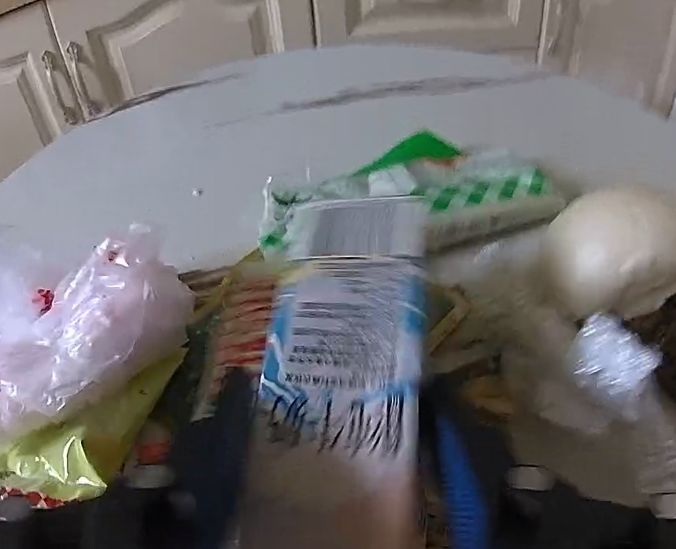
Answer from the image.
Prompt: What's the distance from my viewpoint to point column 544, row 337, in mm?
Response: Roughly 128 mm

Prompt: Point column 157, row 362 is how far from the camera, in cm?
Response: Roughly 12.5 cm

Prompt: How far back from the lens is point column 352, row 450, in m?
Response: Roughly 0.094 m

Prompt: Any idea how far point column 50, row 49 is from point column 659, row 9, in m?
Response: Roughly 1.003 m

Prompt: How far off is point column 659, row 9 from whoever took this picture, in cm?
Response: Roughly 66.5 cm

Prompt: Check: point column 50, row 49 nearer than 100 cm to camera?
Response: Yes

